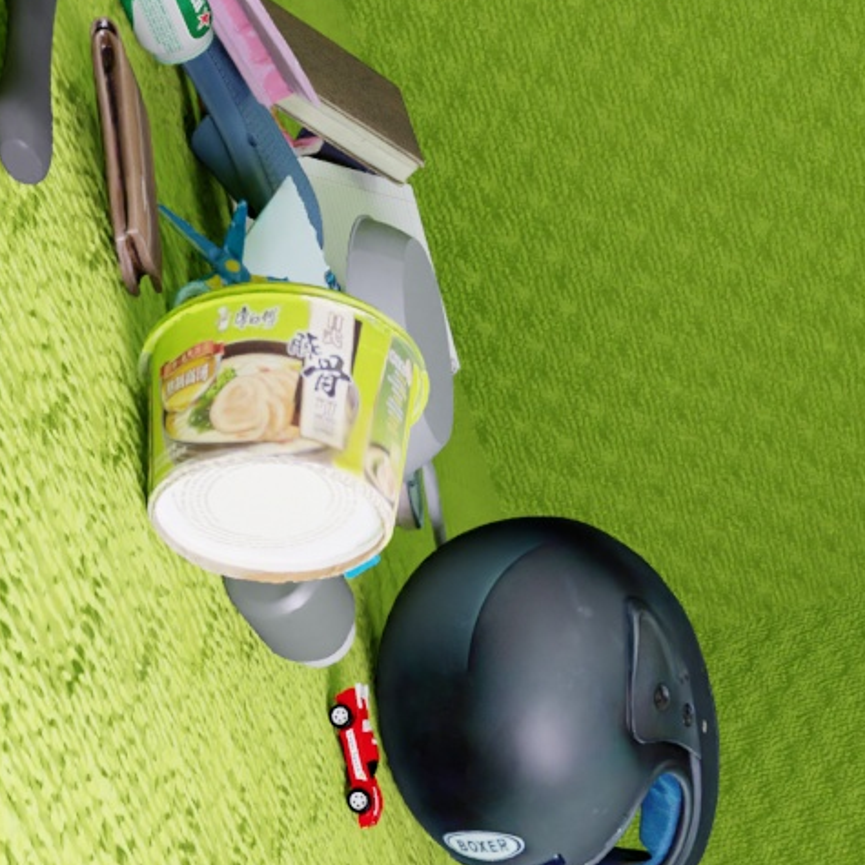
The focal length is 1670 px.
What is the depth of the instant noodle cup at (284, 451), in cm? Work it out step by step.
Endpoints: (284, 281), (284, 582)
True size ≈ 14.8 cm
Size in pixels = 582 - 281 = 301 px
Distance = focal length · true size / size in pixels = 1670 · 14.8 / 301 = 82.1 cm
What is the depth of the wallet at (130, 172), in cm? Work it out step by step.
Endpoints: (108, 17), (140, 293)
True size ≈ 14.3 cm
Size in pixels = √((140 - 108)² + (293 - 17)²) = 278 px
Distance = focal length · true size / size in pixels = 1670 · 14.3 / 278 = 85.9 cm
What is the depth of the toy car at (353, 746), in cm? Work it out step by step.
Endpoints: (346, 688), (370, 827)
True size ≈ 9.4 cm
Size in pixels = √((370 - 346)² + (827 - 688)²) = 141 px
Distance = focal length · true size / size in pixels = 1670 · 9.4 / 141 = 111.3 cm
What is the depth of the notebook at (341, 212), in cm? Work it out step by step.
Endpoints: (301, 156), (456, 371)
True size ≈ 21.4 cm
Size in pixels = √((456 - 301)² + (371 - 156)²) = 265 px
Distance = focal length · true size / size in pixels = 1670 · 21.4 / 265 = 134.9 cm
